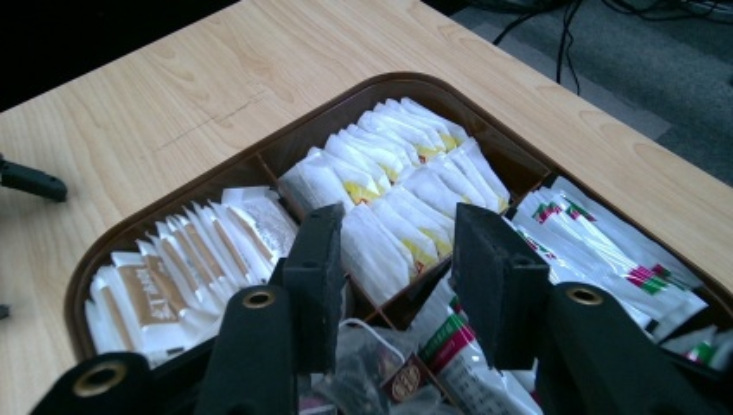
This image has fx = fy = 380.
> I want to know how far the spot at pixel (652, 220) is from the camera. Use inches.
10.1
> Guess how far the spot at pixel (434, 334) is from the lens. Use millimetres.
175
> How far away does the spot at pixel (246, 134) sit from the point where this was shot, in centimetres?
32.5
